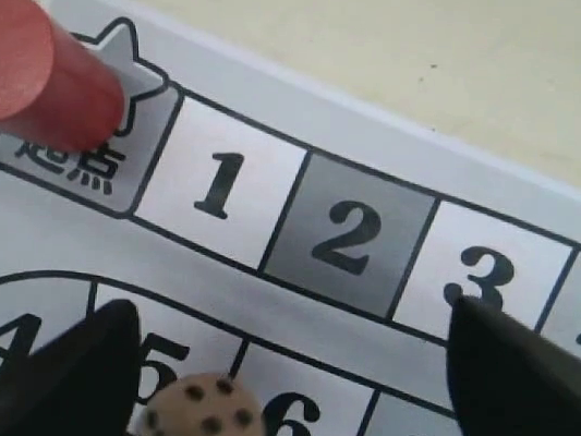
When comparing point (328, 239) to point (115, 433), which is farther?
point (328, 239)

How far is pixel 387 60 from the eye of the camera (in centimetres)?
18.3

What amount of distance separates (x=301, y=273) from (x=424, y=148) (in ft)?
0.194

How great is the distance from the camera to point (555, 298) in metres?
0.181

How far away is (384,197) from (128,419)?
108 millimetres

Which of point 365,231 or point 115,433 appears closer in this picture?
point 115,433

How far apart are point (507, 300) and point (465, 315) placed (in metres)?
0.083

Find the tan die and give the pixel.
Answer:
[198,434]

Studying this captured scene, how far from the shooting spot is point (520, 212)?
182mm

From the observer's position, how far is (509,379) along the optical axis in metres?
0.091

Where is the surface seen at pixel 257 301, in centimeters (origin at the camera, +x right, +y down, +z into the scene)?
(-1.1, 2.8, 18.1)

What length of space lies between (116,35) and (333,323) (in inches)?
4.79

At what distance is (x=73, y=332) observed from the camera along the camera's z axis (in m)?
0.096

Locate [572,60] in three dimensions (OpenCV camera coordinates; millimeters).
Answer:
(95, -53, 184)

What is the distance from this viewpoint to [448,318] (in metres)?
0.182

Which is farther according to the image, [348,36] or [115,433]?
[348,36]

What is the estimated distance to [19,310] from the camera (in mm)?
179

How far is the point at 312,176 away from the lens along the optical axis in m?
0.182
